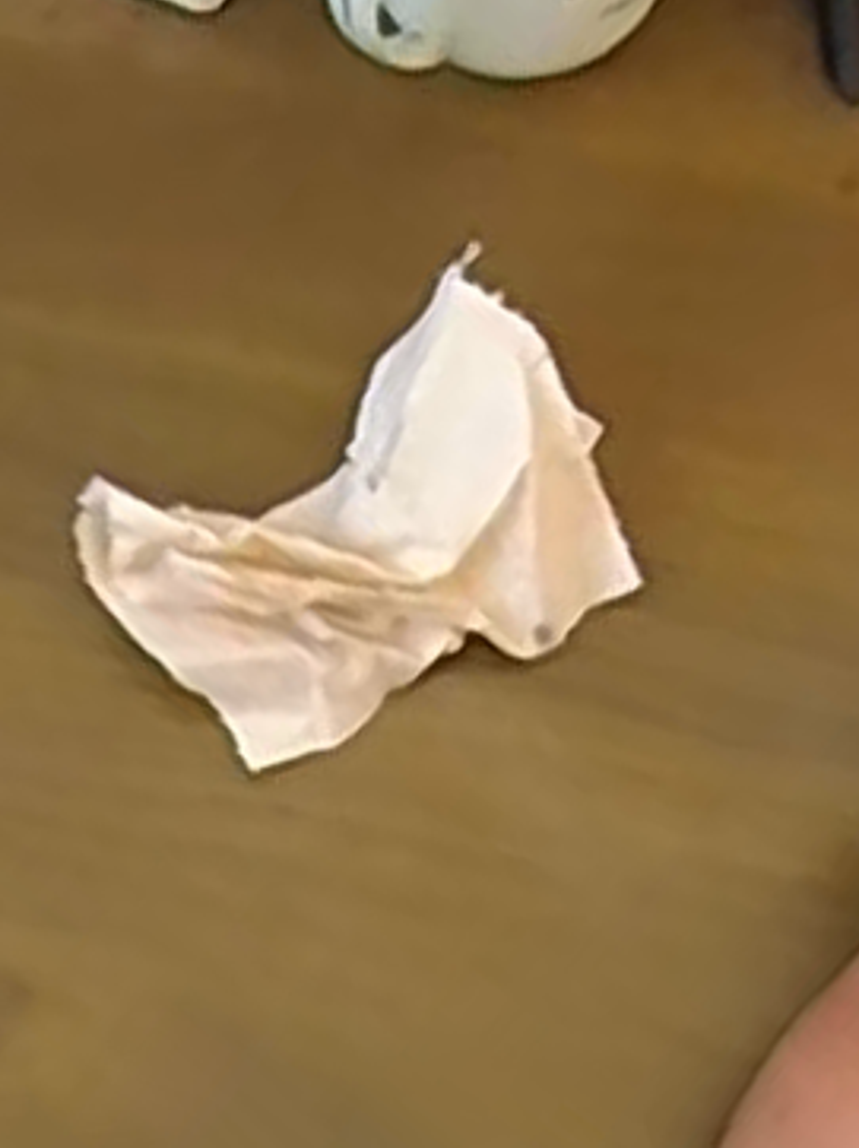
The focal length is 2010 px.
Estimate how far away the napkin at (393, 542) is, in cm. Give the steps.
Edges: (136, 649), (568, 385)
Real span ≈ 10.8 cm
Span in pixels = √((568 − 136)² + (649 − 385)²) = 506 px
Depth = focal length × real span ÷ span in pixels = 2010 × 10.8 ÷ 506 = 42.9 cm
